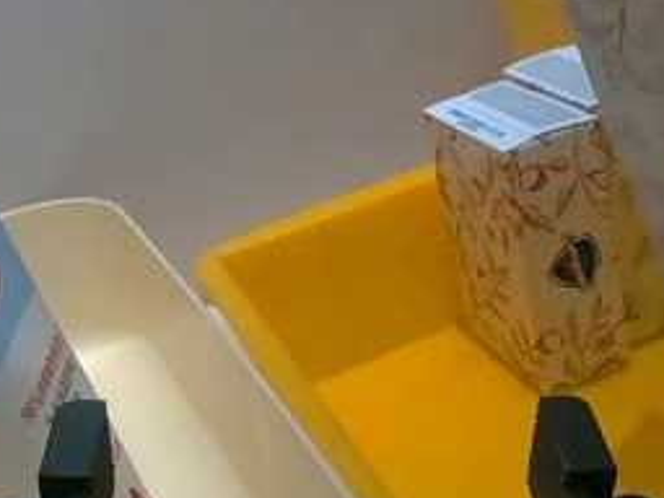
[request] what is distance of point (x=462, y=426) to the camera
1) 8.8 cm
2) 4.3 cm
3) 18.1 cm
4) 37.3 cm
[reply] 4) 37.3 cm
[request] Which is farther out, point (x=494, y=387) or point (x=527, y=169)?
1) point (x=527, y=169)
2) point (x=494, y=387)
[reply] 2) point (x=494, y=387)
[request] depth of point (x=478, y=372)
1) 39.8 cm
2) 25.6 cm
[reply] 1) 39.8 cm
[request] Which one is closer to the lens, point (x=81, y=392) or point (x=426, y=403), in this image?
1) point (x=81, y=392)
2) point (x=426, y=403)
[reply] 1) point (x=81, y=392)
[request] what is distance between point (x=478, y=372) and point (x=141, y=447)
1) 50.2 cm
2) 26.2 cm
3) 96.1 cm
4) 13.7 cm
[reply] 4) 13.7 cm
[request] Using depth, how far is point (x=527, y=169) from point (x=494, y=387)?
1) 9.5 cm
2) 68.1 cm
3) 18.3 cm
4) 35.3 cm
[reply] 1) 9.5 cm
